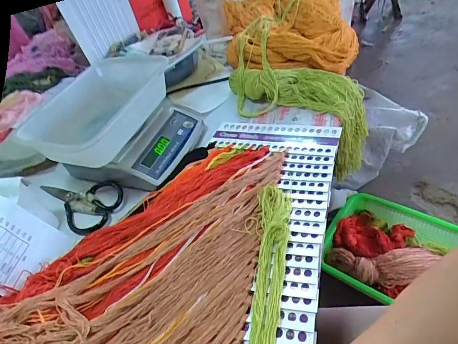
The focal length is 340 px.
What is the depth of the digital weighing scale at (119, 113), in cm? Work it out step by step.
Edge pixels: (45, 156), (167, 58)
Actual size ~ 31.5 cm
Apparent size = sqrt((167 - 45)**2 + (156 - 58)**2) = 156 px
Depth = focal length * actual size / apparent size = 340 * 31.5 / 156 = 68.7 cm
